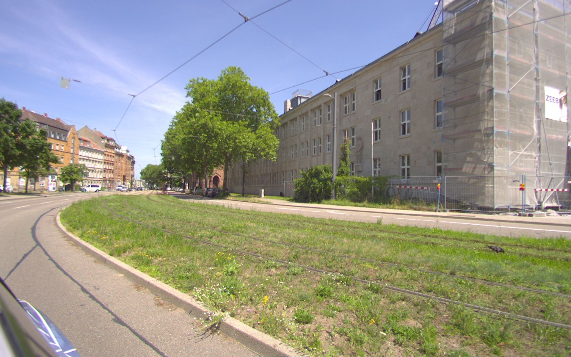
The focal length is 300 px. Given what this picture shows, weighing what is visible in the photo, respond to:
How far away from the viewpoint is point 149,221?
38.0ft

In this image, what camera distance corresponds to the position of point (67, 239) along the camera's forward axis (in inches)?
320

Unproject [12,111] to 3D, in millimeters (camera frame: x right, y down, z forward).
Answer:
(-33084, -7910, 36512)

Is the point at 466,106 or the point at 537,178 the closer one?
the point at 537,178

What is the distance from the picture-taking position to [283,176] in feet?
154

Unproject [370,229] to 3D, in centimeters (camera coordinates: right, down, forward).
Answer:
(319, 179, 1061)

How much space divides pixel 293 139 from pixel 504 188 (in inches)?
1116

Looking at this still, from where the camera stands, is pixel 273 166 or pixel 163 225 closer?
pixel 163 225

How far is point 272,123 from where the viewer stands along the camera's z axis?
162ft

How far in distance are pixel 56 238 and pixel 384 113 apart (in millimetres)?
23895

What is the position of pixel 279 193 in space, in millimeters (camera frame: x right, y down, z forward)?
(-209, 2381, 46326)

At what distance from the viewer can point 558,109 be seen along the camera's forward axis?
17875mm

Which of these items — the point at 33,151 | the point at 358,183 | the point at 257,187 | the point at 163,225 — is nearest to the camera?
the point at 163,225

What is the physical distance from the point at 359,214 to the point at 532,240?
9019 mm

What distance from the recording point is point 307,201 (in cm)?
2595

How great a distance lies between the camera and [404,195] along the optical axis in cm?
2310

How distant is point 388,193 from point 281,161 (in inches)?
956

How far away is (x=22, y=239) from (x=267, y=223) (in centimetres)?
725

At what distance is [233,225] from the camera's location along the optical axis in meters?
10.8

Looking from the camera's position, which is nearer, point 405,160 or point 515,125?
point 515,125

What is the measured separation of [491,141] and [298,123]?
89.5ft

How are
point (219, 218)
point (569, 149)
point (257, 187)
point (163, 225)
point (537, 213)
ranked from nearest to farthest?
point (163, 225)
point (219, 218)
point (537, 213)
point (569, 149)
point (257, 187)

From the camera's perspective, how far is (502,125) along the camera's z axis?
59.9ft
